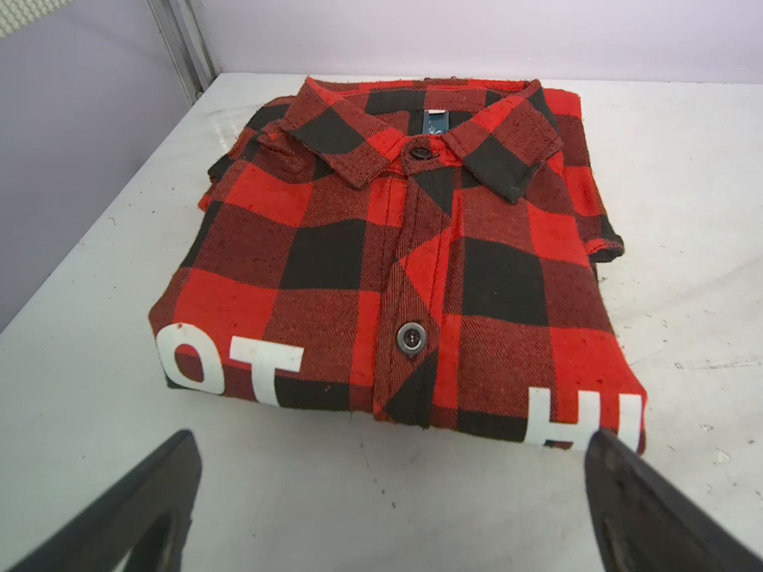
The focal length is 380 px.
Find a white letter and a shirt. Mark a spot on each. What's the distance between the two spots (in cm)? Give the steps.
White letter: at (266, 356), depth ≈ 15.5 cm
Shirt: at (384, 282), depth ≈ 16.6 cm
Difference in the image plane ≈ 5.4 cm
Depth difference = 16.6 − 15.5 = 1.1 cm
Distance = √(difference in the image plane² + depth difference²) = √(5.4² + 1.1²) = 5.5 cm
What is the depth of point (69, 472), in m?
0.164
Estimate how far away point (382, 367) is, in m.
0.150
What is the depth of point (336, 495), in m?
0.154
